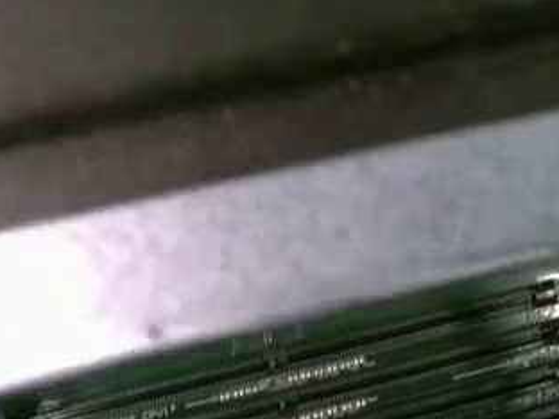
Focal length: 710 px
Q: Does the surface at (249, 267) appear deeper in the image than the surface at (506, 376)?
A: No.
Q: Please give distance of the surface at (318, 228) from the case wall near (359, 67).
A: 0.007 m.
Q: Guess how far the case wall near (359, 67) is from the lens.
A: 0.032 m.
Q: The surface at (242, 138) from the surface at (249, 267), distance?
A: 0.006 m.
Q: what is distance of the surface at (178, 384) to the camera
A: 0.174 m.
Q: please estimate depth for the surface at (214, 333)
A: 0.031 m.
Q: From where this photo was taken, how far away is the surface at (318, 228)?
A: 0.031 m.
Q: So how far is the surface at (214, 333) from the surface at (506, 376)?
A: 0.156 m.
